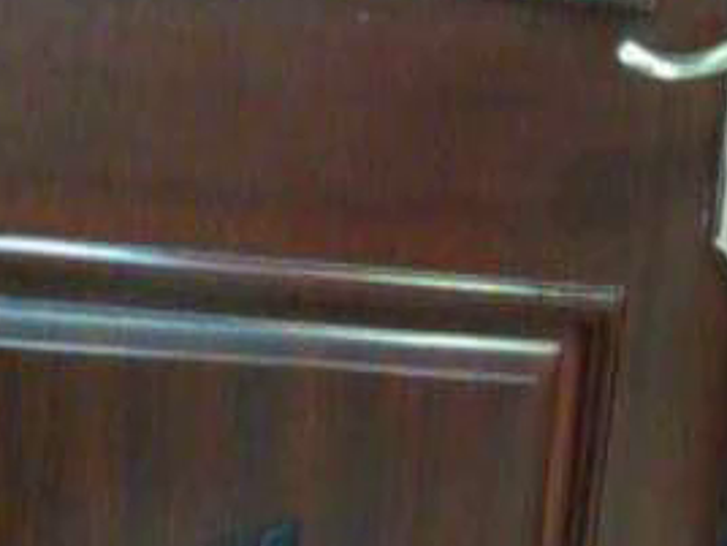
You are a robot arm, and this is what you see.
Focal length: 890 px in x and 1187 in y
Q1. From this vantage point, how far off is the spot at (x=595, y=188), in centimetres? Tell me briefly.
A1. 49.4 cm or so.

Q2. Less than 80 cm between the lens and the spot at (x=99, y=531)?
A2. yes

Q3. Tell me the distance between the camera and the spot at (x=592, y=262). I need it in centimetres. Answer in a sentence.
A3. The depth is 50.2 cm.

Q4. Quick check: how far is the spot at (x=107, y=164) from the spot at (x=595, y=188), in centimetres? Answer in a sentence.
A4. It's about 26.8 cm.

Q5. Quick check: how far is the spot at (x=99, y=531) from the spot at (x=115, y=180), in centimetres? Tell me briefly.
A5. About 15.4 cm, straight-line.

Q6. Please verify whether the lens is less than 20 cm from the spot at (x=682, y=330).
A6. no

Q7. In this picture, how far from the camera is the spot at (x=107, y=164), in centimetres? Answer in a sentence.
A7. That's 48.3 cm.

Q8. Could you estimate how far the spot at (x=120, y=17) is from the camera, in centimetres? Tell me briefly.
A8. 46.8 cm from the camera.

